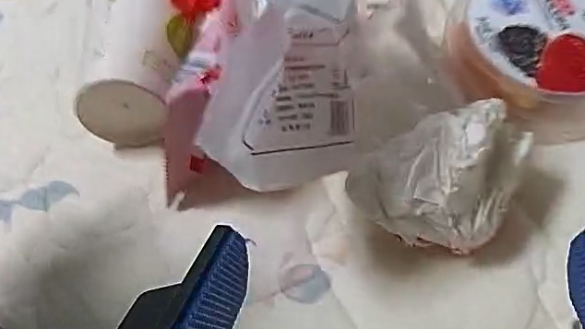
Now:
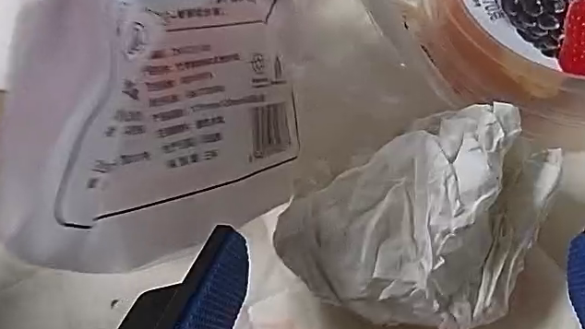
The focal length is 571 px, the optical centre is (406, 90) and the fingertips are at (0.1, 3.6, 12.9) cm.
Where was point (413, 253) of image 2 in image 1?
[438, 184]
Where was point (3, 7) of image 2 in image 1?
[123, 21]
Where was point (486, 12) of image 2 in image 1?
[488, 47]
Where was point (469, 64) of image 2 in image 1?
[475, 81]
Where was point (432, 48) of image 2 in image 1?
[451, 69]
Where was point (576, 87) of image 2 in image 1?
[548, 98]
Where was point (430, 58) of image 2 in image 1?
[450, 77]
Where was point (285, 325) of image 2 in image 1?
[339, 255]
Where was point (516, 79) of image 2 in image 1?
[508, 93]
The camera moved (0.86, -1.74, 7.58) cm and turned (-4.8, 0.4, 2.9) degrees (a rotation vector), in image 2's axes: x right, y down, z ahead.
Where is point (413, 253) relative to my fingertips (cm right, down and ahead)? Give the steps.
Match in image 1: (438, 184)
Lens distortion: small
With the camera's turn undone = (438, 184) rotated by (4.8, -0.4, -2.9) degrees = (437, 134)
Parallax in y = 134 - 253 = -119 px
Pixels from centre = 134 - 90 = 44 px
Depth = (focal length × move down - pixels from centre × move ahead) / parallax = (571 × (-1.74) - 44 × 7.58) / (-119) = (-993.54 - 333.52) / (-119) = -1327.06 / (-119) = 11.2 cm
Right of the camera = (x - centre x) × depth / focal length = (413 - 406) × 11.2 / 571 = 0.1 cm
Down from the camera = (y - centre y) × depth / focal length = (253 - 90) × 11.2 / 571 = 3.2 cm
From the fingertips = (right, down, depth) - fingertips = (0.1, 3.2, 11.2) - (0.1, 3.6, 12.9) = (0.0, -0.4, -1.7) cm
If I closed now, would that point be between the fingertips? yes
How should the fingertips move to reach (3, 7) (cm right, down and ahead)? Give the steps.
Match in image 1: (123, 21)
Lens distortion: too large to triangulate
Estimated depth ≈ 17.9 cm
Right of the camera ≈ -15.6 cm
Down from the camera ≈ -3.2 cm
From the fingertips = (right, down, depth) - fingertips = (-15.6, -3.2, 17.9) - (0.1, 3.6, 12.9) = (-15.7, -6.8, 5.0) cm
If I closed now, would that point be between the fingertips? no
